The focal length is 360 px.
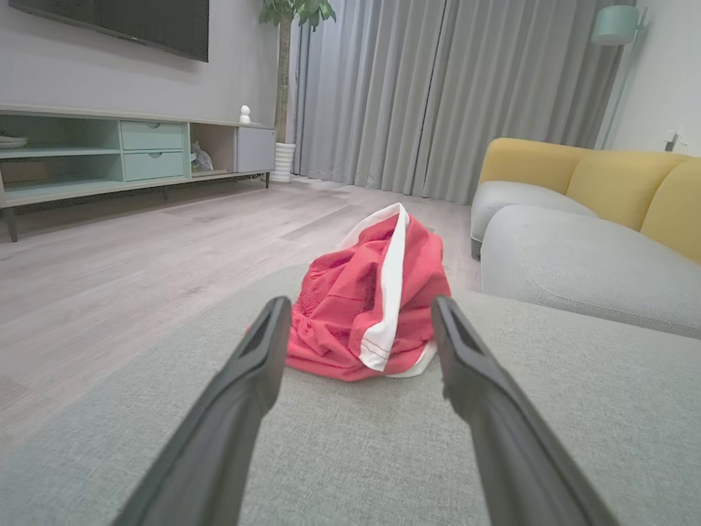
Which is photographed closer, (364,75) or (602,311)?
(602,311)

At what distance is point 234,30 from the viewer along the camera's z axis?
274.9 centimetres

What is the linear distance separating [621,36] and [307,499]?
3.432 meters

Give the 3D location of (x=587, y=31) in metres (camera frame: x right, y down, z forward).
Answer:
(1.968, -1.931, 2.909)

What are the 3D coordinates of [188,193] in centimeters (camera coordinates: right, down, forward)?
(-110.8, -47.2, 248.4)

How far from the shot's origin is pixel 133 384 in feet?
0.880

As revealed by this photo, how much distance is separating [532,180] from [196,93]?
2.467 meters

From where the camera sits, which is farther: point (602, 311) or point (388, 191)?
point (388, 191)

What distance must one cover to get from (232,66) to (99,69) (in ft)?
3.703

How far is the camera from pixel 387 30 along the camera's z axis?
11.033 feet

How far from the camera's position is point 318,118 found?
3.778 meters

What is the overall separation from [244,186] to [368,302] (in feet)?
9.371

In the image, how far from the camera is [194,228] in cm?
179.5

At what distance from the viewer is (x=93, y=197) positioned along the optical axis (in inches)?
79.66

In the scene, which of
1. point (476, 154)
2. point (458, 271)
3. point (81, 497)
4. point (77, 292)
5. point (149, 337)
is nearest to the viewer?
point (81, 497)

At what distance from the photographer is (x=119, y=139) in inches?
66.43

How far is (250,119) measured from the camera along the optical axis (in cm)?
313.8

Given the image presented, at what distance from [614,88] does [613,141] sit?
60.1cm

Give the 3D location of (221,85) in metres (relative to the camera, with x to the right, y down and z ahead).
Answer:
(-0.964, -1.333, 2.727)

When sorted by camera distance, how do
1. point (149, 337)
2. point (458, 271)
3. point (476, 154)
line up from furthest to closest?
point (476, 154), point (458, 271), point (149, 337)

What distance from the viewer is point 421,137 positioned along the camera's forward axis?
353.0cm

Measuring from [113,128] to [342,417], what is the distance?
1.947m

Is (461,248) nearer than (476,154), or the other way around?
(461,248)
